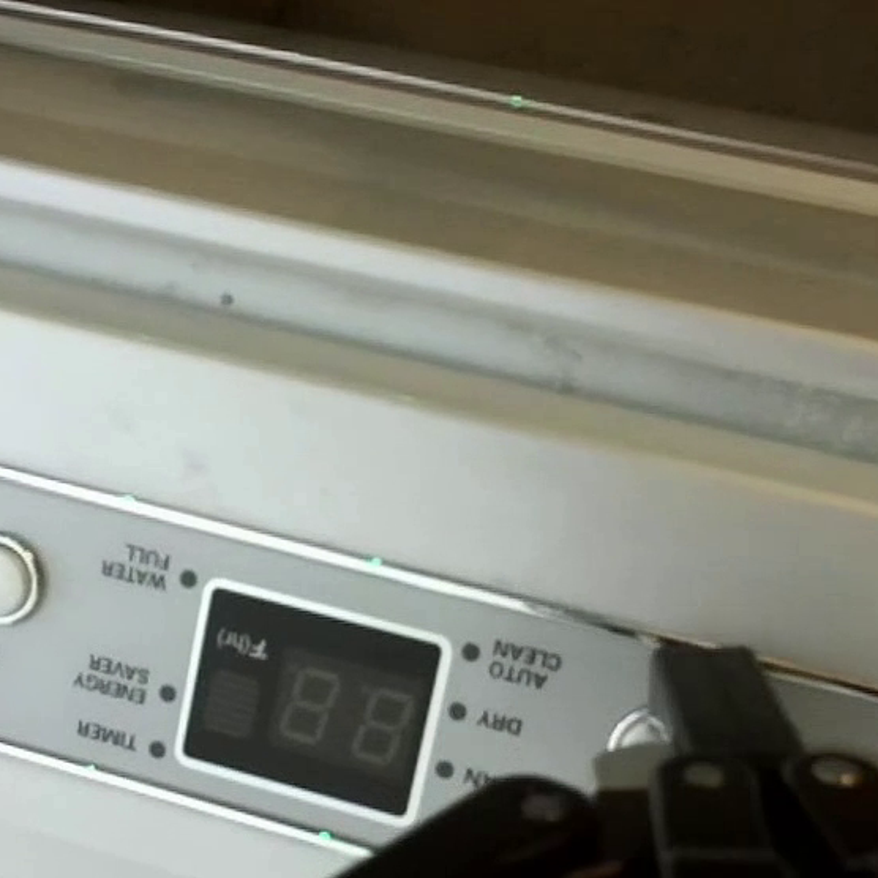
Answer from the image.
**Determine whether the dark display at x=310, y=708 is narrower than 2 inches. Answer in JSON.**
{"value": true}

